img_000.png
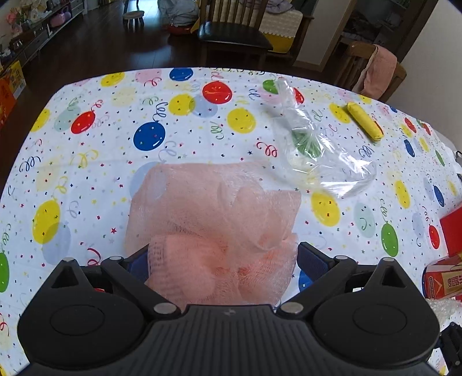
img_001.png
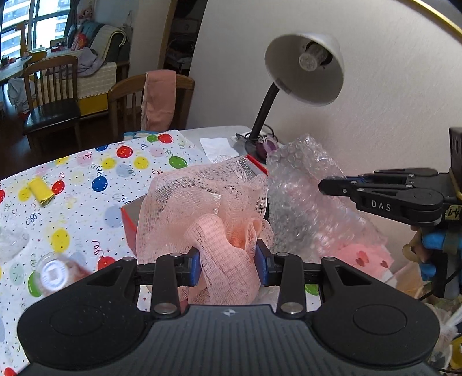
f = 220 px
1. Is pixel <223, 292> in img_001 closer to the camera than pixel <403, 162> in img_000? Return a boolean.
true
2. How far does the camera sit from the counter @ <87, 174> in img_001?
about 41.9 cm
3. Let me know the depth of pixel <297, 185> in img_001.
about 23.8 cm
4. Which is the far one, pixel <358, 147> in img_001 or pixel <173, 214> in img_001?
pixel <358, 147> in img_001
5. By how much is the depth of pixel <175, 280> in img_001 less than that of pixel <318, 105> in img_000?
24.4 cm
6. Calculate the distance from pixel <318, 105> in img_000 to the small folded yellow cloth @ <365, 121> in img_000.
about 9.1 cm
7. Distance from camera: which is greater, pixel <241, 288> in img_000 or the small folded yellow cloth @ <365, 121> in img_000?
the small folded yellow cloth @ <365, 121> in img_000
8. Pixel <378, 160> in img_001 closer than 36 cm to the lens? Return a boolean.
false
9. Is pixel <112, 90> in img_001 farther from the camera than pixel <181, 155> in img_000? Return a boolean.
true
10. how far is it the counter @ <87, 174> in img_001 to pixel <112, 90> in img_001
about 48.6 cm
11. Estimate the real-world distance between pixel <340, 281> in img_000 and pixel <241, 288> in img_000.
about 6.1 cm
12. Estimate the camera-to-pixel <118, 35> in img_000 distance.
about 167.5 cm
